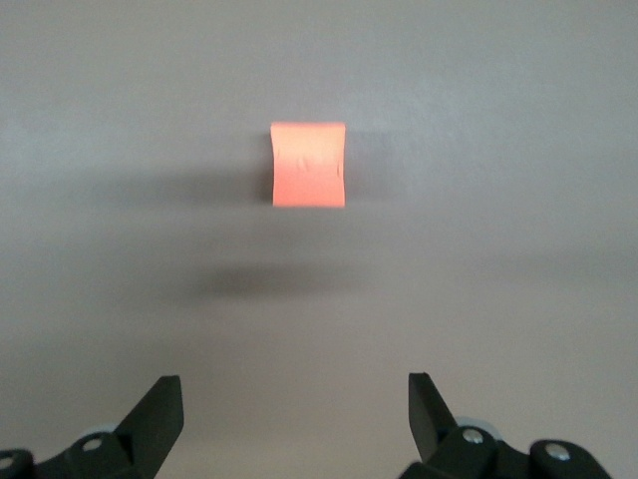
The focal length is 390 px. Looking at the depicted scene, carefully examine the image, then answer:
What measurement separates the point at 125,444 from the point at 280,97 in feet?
1.005

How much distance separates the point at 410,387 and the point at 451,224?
0.257 metres

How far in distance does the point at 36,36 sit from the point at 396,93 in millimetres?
324

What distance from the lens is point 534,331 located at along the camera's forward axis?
0.398m

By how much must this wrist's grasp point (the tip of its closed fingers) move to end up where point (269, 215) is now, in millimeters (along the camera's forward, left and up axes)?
(209, 39, 85)

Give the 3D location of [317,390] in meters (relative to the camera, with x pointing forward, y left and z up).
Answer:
(0.409, 0.004, -0.159)

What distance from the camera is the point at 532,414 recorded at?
41.7cm

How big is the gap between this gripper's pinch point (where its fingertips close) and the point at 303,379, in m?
0.258

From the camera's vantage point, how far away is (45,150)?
35.9 cm

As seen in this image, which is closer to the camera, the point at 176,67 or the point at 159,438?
the point at 159,438

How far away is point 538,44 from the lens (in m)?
0.342

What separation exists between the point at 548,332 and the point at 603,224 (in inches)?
4.78

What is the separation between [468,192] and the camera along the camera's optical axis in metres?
0.369

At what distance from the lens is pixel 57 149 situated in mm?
359

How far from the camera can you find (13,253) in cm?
37.9

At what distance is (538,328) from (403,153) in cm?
23.1

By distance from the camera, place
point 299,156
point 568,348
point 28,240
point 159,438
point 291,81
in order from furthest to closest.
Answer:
point 568,348
point 28,240
point 291,81
point 299,156
point 159,438

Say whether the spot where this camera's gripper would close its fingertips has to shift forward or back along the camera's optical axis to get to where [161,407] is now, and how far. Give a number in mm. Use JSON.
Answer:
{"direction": "back", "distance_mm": 33}

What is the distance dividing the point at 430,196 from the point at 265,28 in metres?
0.213

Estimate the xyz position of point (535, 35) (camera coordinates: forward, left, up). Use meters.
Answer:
(0.340, -0.191, 0.183)

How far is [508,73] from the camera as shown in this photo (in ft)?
1.138

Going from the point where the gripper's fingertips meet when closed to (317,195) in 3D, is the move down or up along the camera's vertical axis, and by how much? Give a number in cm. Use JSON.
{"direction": "up", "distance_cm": 9.9}

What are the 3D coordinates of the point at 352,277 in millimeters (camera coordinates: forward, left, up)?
(385, -31, -37)

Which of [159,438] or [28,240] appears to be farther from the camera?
[28,240]

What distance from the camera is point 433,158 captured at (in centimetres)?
36.3

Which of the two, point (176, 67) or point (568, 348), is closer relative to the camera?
point (176, 67)

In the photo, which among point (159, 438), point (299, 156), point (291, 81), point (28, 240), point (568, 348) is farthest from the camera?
point (568, 348)
